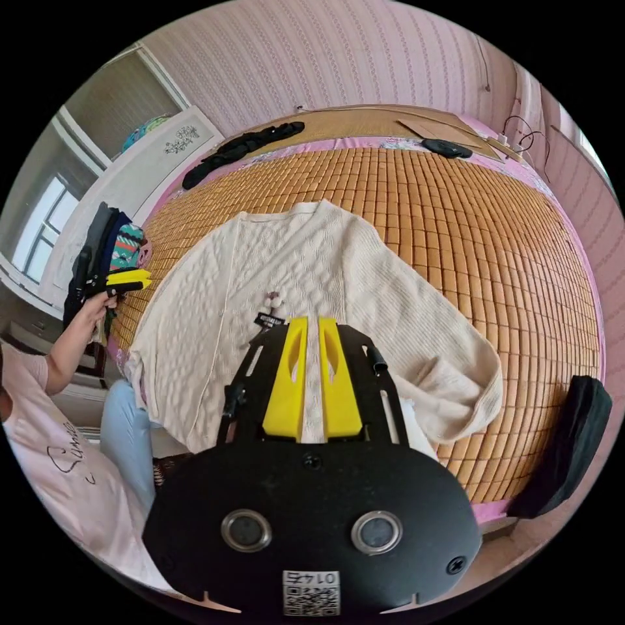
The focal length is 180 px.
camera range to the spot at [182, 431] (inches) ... 9
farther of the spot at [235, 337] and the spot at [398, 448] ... spot at [235, 337]
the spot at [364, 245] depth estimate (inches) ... 10
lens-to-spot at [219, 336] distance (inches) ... 11
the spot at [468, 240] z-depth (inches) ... 9
